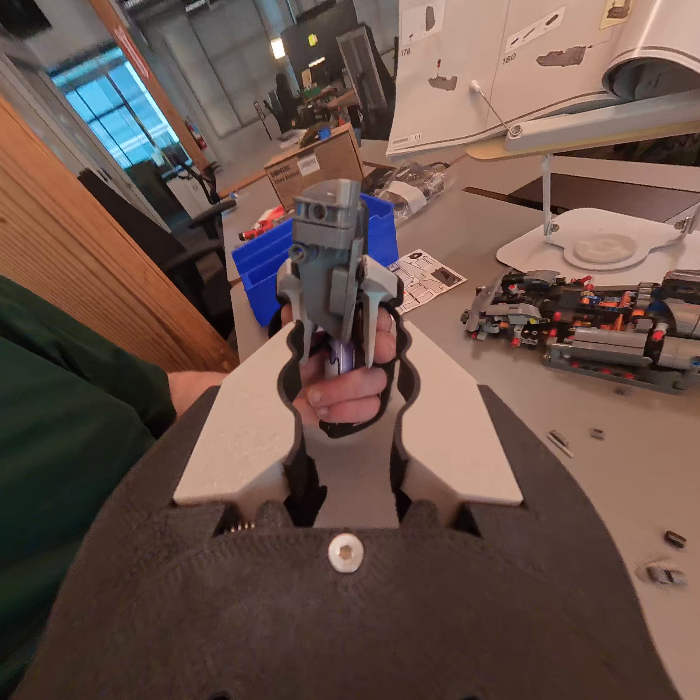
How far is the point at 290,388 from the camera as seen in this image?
3.96 inches

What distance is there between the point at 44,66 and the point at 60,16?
67.4 centimetres

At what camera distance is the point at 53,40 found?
4.07m

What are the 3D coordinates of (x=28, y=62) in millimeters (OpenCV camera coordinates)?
(-4133, -3688, 3773)

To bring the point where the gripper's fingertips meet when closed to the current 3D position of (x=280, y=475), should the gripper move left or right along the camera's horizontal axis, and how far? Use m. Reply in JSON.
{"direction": "left", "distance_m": 0.017}

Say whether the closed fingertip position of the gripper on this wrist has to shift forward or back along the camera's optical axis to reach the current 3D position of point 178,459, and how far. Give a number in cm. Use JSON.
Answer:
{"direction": "back", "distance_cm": 8.4}

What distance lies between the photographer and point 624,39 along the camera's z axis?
0.23 m

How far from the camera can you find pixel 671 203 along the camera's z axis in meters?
0.41

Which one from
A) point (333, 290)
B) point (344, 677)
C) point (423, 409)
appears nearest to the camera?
point (344, 677)

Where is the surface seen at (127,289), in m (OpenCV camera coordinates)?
(-0.450, -0.122, 0.592)

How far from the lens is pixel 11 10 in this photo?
3.61 m

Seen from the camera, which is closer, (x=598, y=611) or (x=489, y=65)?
(x=598, y=611)

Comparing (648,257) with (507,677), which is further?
(648,257)

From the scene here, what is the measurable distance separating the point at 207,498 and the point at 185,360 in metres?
0.76

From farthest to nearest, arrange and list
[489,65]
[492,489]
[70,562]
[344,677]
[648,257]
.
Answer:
[648,257] > [489,65] > [70,562] > [492,489] > [344,677]

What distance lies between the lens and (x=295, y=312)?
170 mm

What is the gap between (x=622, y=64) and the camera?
0.741 ft

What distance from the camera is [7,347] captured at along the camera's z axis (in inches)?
8.94

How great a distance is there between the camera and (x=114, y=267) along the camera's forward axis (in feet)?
1.87

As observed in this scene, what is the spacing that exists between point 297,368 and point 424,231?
0.57m

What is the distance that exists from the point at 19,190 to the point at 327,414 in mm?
636

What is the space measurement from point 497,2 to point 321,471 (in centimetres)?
54.4

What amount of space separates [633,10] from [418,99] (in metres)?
0.21

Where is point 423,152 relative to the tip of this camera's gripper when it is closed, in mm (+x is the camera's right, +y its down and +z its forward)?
(97, -245, 235)

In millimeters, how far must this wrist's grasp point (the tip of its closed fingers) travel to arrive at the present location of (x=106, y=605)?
126

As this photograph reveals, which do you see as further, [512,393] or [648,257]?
[648,257]

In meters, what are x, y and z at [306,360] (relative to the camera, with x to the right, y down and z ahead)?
(-0.029, 0.007, 0.195)
